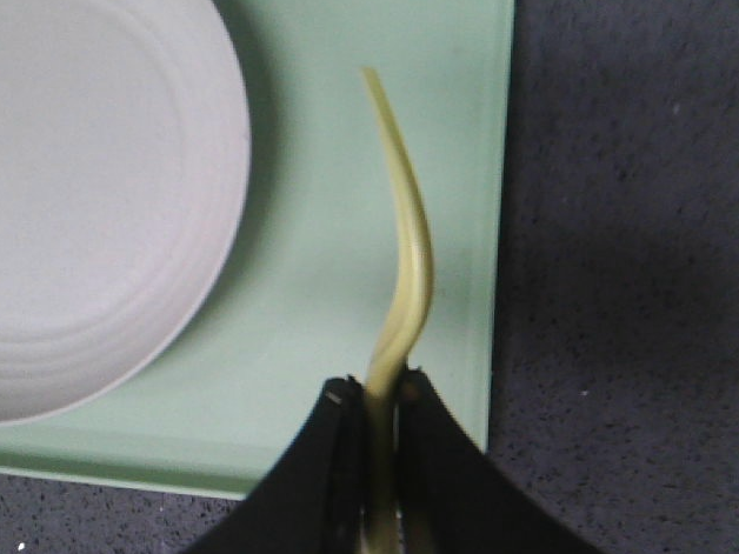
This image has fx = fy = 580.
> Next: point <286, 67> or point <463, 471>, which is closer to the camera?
Point <463, 471>.
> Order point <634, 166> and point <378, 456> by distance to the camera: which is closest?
Point <378, 456>.
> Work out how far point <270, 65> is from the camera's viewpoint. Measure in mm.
About 249 mm.
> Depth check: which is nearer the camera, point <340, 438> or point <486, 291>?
Point <340, 438>.
